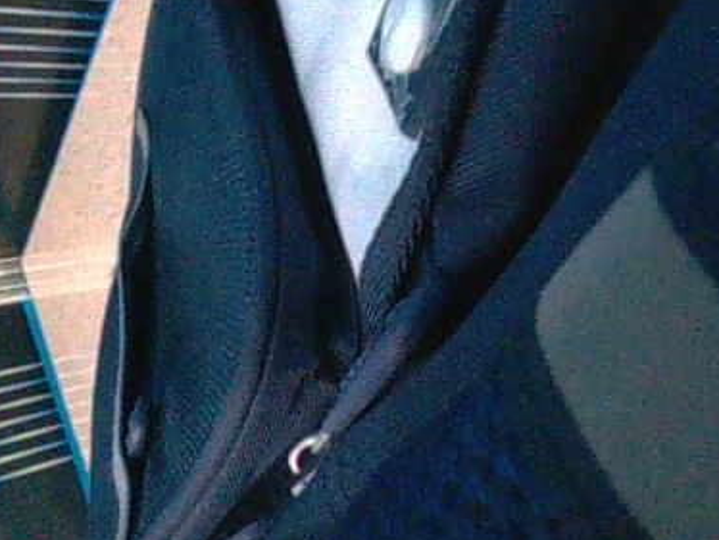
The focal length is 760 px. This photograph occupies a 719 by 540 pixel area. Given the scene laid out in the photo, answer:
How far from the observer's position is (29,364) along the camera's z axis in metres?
0.822

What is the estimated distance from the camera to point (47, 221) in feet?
2.282

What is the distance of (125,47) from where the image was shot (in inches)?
19.15

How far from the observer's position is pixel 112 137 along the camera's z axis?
0.532m

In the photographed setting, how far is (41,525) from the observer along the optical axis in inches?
29.96

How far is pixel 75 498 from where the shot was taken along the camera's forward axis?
0.789 metres

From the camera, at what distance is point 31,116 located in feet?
2.001
